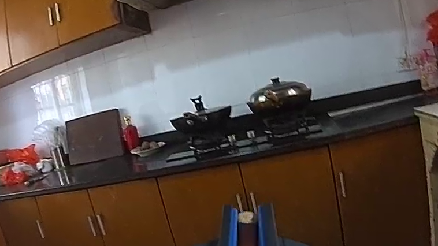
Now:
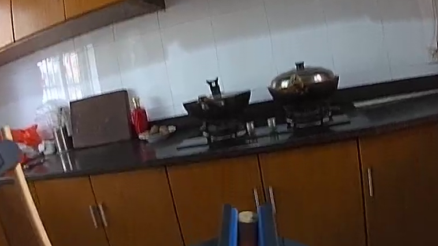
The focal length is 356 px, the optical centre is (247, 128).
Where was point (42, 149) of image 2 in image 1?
[40, 167]
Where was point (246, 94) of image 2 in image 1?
[227, 109]
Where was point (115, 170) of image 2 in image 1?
[111, 183]
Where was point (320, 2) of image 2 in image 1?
[294, 20]
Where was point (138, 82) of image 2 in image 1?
[128, 101]
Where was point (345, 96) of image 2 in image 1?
[320, 107]
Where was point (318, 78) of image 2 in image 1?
[292, 92]
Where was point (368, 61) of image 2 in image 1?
[341, 73]
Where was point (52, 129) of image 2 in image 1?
[50, 148]
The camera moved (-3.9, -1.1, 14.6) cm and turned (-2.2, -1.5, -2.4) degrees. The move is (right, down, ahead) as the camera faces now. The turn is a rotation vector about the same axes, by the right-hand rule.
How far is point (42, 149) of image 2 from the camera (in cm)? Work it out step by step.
In image 1: (40, 167)
Lens distortion: too large to triangulate
Depth ≈ 198.7 cm
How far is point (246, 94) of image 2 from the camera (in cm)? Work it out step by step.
In image 1: (227, 109)
Lens distortion: small
Corrected for the turn = (227, 109) rotated by (2.2, 1.5, 2.4) degrees = (237, 95)
Parallax in x = 237 - 246 = -9 px, too small to triangulate
Depth ≈ 155.4 cm
